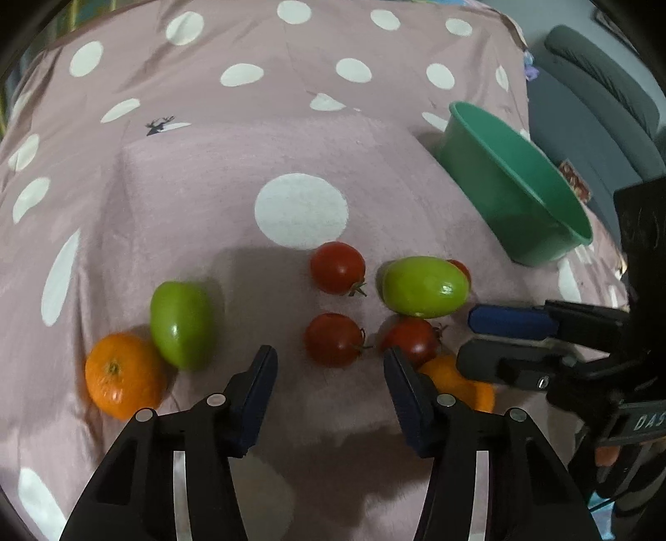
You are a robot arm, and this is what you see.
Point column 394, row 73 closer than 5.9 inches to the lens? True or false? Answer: false
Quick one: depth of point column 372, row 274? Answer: Its depth is about 6.5 inches.
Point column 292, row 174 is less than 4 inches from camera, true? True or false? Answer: false
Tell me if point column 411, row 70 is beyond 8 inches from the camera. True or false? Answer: true
